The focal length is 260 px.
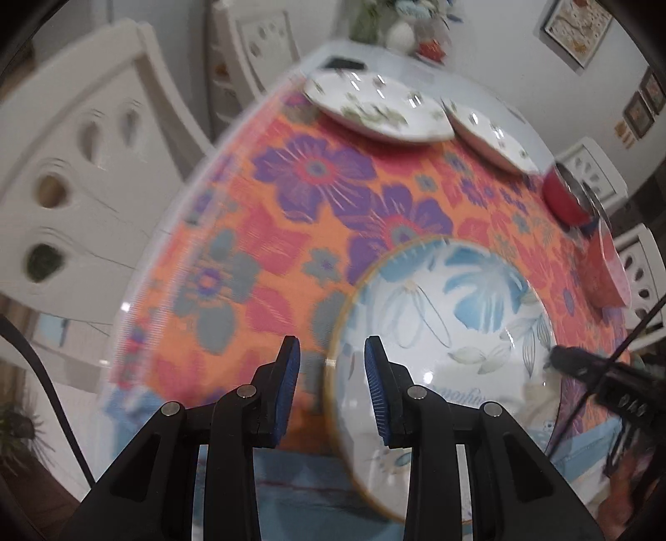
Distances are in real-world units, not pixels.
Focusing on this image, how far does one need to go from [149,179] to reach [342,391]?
0.306 m

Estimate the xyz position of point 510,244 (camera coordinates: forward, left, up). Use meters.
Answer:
(0.230, -0.199, 0.036)

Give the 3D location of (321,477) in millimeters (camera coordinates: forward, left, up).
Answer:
(115, 5, -115)

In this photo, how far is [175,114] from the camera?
9.63 inches

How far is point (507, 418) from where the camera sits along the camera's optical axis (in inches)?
2.29

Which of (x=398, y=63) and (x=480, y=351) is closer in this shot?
(x=480, y=351)

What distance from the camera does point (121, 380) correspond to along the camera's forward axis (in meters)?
0.110

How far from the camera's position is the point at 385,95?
302 mm

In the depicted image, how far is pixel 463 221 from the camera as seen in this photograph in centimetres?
22.5

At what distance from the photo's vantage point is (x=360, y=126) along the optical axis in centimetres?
21.8

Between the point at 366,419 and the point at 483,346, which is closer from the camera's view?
the point at 366,419

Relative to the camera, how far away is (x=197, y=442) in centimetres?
6.0

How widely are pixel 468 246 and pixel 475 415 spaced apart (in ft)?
0.436

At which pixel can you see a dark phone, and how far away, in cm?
(345,63), 38.9 cm

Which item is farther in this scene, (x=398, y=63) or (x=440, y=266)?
(x=398, y=63)

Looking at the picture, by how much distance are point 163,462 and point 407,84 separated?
0.632 m

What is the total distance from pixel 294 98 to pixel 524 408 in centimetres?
41.2

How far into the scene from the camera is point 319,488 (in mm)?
111
